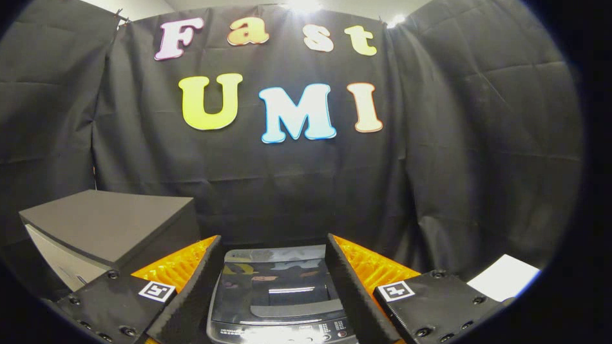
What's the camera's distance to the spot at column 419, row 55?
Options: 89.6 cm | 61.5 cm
89.6 cm
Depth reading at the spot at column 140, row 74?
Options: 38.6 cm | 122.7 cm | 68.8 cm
68.8 cm
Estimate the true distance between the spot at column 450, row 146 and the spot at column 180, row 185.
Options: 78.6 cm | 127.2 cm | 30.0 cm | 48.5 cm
127.2 cm
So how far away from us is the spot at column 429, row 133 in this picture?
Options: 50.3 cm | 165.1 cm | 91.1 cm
91.1 cm
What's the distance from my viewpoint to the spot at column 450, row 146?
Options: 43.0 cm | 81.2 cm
81.2 cm
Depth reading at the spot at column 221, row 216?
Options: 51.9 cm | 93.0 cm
93.0 cm
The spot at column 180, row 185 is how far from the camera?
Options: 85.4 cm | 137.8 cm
85.4 cm
